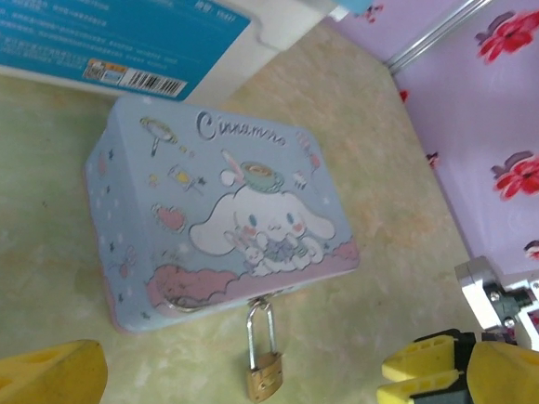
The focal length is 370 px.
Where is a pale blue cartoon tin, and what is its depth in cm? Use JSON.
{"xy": [216, 206], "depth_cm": 21.6}
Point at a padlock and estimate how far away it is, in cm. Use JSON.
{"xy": [264, 375], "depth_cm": 25.5}
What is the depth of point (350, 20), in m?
0.71
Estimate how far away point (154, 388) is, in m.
0.22
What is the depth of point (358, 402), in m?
0.33
